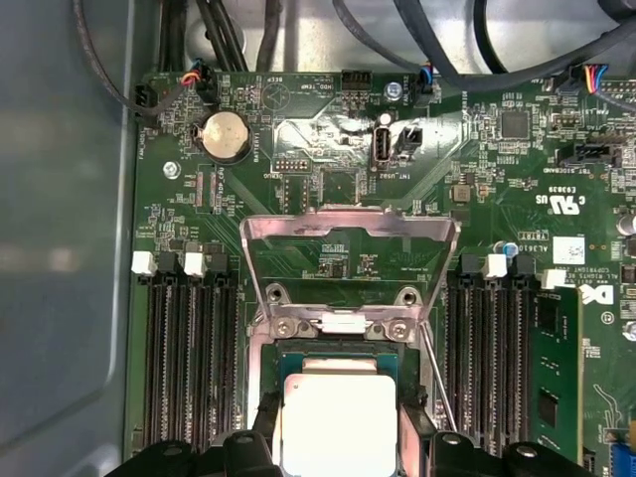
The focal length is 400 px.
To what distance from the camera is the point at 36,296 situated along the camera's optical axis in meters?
0.117

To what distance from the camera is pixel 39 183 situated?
0.117 m

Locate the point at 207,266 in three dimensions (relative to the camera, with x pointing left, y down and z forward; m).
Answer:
(0.044, 0.009, 0.159)

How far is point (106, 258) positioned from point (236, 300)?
53 millimetres

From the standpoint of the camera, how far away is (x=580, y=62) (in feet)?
0.515

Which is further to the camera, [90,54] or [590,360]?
[590,360]

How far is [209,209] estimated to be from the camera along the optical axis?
169 millimetres

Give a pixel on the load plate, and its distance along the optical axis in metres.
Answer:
(348, 234), 0.167 metres

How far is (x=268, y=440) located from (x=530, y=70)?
0.169 metres

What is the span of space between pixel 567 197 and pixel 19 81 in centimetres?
19.9

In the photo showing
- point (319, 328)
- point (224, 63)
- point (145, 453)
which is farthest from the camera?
point (224, 63)

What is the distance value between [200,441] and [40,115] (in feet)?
0.441

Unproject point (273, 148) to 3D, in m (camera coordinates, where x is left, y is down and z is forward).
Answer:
(0.018, -0.041, 0.169)

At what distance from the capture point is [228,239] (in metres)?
0.168

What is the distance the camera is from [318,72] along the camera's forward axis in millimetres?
171

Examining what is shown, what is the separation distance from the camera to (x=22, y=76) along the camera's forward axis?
0.360 feet

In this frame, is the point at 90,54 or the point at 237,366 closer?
the point at 90,54

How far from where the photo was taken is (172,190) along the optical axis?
0.557 feet
